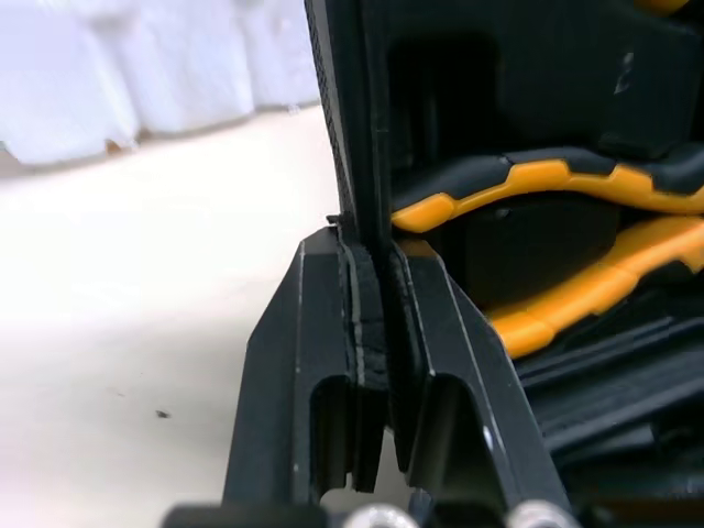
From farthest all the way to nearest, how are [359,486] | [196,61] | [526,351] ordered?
1. [196,61]
2. [526,351]
3. [359,486]

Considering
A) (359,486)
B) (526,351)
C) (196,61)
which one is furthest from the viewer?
(196,61)

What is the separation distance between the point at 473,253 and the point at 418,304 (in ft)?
0.109

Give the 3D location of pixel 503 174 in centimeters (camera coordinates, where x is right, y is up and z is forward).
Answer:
(2.9, 1.7, 8.3)

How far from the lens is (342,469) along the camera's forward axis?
62mm

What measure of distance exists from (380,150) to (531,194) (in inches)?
1.54

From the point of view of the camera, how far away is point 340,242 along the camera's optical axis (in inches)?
3.12

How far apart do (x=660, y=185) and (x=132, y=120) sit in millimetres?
281

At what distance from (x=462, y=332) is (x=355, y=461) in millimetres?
25

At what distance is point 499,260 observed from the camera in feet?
0.314

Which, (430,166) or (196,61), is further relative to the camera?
(196,61)

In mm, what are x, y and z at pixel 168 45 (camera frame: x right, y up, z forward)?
(-105, 124, 245)

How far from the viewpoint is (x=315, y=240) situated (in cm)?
8.0

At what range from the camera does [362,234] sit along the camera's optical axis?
79mm

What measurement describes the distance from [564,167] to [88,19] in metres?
0.257

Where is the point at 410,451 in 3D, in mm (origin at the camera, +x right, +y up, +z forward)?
(9, -28, 65)

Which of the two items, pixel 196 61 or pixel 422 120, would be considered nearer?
pixel 422 120

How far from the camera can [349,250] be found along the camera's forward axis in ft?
0.250

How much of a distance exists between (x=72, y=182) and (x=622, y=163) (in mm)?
333

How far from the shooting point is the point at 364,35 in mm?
64

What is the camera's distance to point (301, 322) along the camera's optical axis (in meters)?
0.062

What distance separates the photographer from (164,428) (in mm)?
153

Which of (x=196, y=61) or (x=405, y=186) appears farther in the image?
(x=196, y=61)
